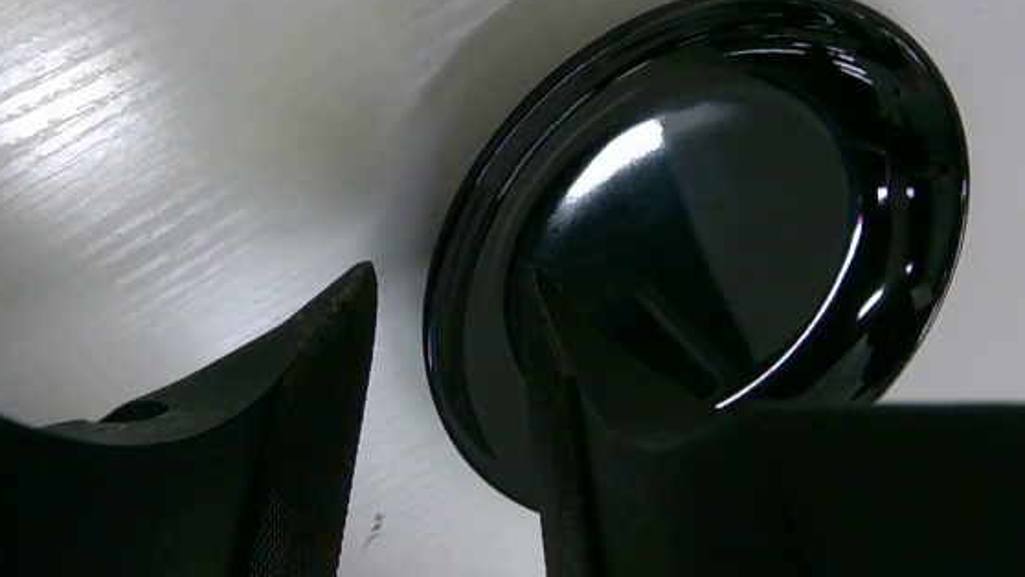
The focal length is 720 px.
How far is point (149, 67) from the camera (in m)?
0.140
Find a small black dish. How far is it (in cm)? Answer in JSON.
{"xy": [735, 177], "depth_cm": 18.2}
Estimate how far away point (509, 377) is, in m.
0.185
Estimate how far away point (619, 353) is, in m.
0.098
